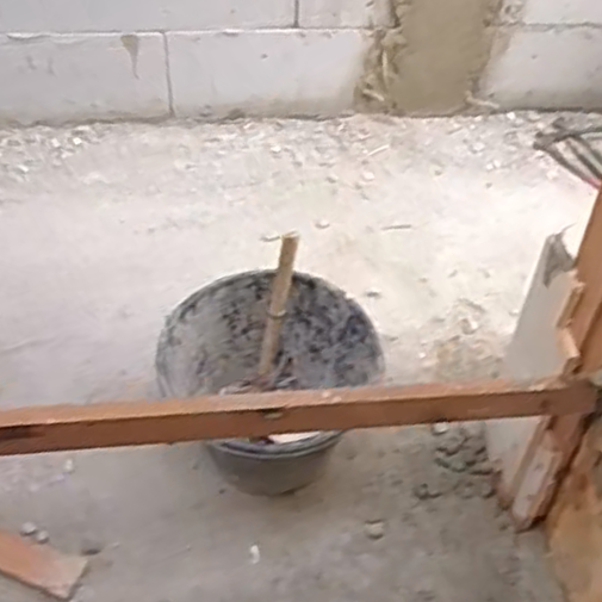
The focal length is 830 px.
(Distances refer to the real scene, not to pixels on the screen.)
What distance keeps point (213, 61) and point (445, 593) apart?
1.021 metres

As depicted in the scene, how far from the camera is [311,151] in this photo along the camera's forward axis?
159.7cm

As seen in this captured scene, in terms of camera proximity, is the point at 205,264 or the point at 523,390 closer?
the point at 523,390

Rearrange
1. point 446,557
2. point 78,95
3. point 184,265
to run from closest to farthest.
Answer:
point 446,557 < point 184,265 < point 78,95

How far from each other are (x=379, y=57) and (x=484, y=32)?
0.693 feet

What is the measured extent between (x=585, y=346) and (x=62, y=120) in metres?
1.164

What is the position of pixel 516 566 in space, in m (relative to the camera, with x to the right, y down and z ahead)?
(0.279, 0.341, 1.099)

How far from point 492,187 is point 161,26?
0.699 metres

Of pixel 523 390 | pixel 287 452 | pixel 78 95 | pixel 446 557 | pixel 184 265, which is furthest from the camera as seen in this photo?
pixel 78 95

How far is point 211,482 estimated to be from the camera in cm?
117.3

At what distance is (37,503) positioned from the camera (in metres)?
1.126

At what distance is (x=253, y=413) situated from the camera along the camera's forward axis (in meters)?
0.820

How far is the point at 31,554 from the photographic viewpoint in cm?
107.8

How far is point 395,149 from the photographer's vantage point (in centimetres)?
161.9

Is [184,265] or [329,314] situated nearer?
[329,314]

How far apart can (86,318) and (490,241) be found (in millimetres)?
711

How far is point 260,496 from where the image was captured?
116.1 centimetres

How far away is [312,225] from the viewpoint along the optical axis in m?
1.487

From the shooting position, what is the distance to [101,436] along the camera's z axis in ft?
2.692

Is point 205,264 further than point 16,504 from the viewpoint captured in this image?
Yes

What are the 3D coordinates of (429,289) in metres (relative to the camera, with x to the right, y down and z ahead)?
(0.221, -0.021, 1.418)

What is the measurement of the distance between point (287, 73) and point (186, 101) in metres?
0.211

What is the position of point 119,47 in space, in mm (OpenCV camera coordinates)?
(-338, -474, 1519)
